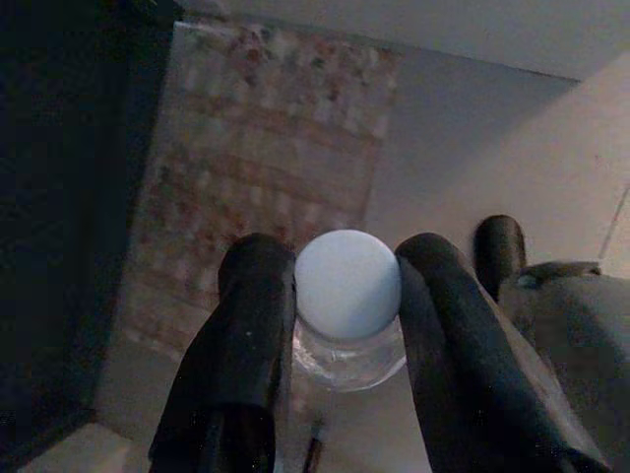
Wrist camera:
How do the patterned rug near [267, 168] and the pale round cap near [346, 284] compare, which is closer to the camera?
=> It's the pale round cap.
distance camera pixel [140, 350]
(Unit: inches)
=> It's roughly 32.3 in from the lens.
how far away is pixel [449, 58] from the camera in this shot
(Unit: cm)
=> It's about 62.7 cm away.
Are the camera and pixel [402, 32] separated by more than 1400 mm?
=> no
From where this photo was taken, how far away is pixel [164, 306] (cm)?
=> I'd say 79.6 cm.
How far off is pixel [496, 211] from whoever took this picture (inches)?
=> I'd estimate 24.6 in.
